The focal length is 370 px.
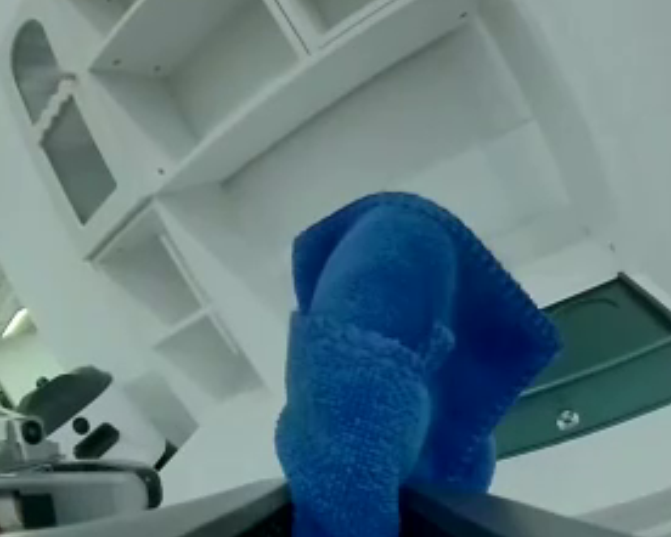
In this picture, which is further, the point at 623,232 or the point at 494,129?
the point at 494,129

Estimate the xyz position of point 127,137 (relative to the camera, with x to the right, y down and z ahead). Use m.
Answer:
(-0.429, -0.275, 0.695)

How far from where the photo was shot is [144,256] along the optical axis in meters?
0.919

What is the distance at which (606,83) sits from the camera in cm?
60.2

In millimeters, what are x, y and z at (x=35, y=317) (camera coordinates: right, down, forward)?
(-1419, 204, 1464)

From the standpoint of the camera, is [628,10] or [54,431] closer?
[628,10]

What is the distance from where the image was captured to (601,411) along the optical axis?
27.2 cm

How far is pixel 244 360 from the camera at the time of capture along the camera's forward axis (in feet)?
3.277

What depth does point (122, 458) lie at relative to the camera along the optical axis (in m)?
0.979

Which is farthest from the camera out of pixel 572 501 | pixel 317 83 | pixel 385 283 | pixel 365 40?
pixel 317 83

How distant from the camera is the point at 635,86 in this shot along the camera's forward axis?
58.1 cm

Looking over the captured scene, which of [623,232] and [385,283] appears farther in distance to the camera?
[623,232]

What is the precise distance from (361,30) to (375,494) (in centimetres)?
57.9

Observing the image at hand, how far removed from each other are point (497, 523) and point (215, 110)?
972 millimetres

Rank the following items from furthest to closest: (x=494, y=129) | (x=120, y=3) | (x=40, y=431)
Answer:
(x=120, y=3) → (x=494, y=129) → (x=40, y=431)

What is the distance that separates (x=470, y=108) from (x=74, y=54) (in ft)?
2.764

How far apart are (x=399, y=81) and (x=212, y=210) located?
0.499m

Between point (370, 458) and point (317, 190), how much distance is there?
2.678ft

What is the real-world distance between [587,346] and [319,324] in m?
0.326

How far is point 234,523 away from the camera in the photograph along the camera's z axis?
67 millimetres

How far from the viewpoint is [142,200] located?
69.7cm

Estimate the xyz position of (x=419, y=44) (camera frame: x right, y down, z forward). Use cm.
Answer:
(15.9, -44.2, 65.8)

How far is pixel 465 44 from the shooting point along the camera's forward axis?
662mm
